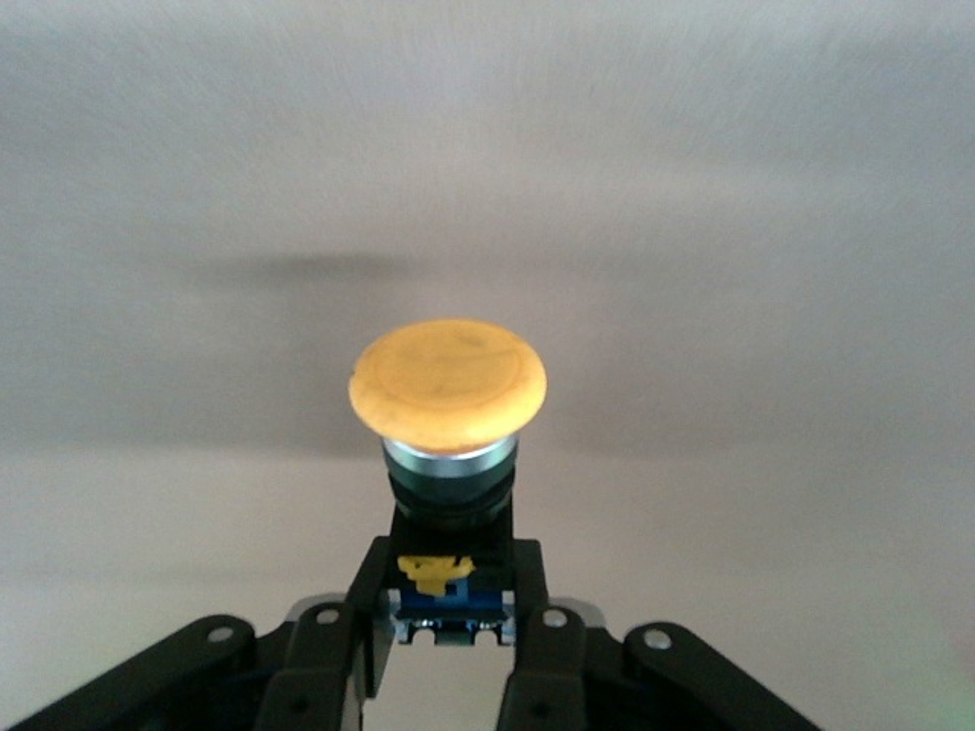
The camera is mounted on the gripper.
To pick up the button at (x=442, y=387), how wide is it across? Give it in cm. Close to 3.7 cm.
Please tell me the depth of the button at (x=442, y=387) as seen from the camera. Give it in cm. 10.8 cm, roughly.
